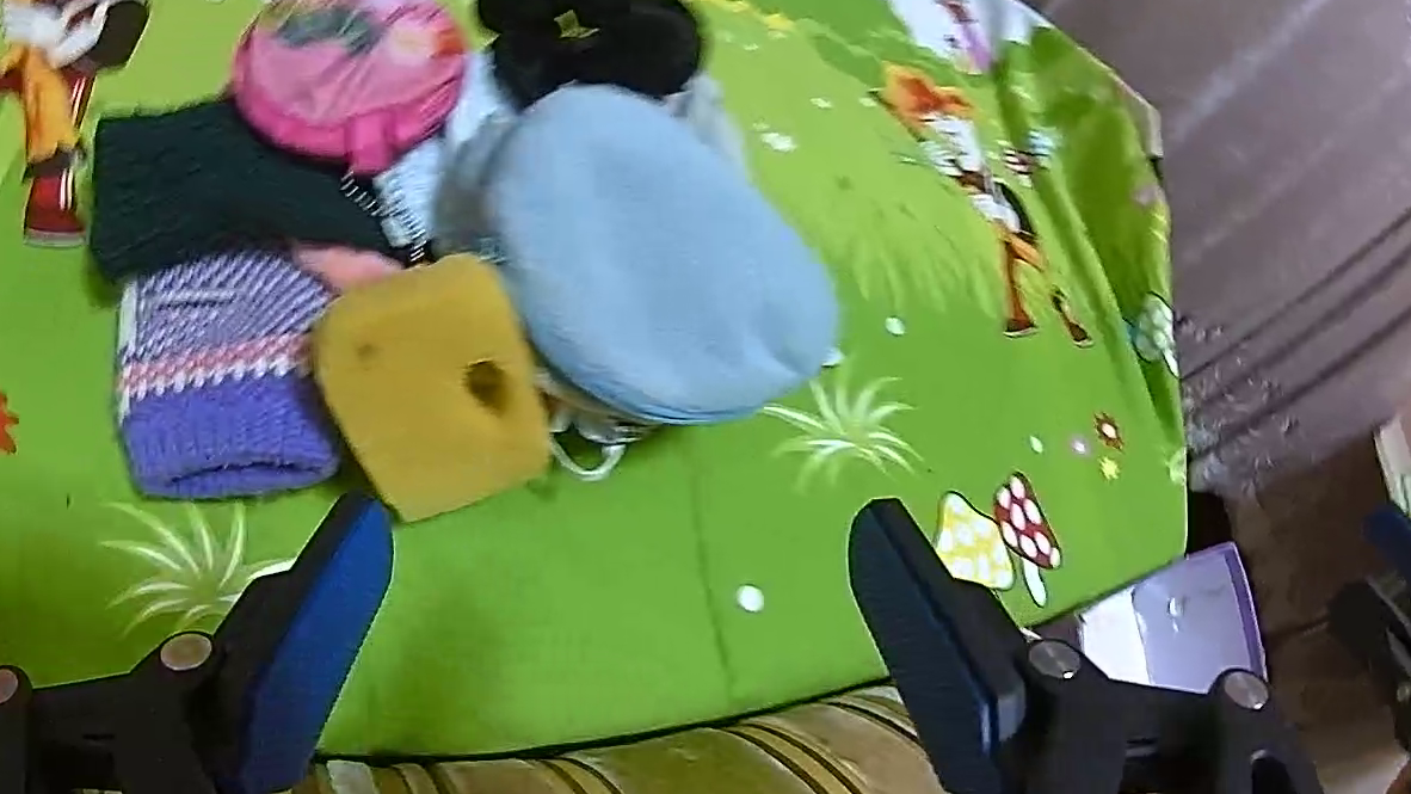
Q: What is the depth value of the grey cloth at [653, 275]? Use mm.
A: 204 mm
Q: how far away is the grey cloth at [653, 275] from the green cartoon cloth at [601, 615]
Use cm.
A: 11.4 cm
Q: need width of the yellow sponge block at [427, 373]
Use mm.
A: 54 mm
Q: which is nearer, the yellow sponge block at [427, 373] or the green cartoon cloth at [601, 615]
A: the yellow sponge block
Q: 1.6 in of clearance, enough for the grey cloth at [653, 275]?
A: no
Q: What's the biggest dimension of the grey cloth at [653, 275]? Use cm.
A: 11.2 cm
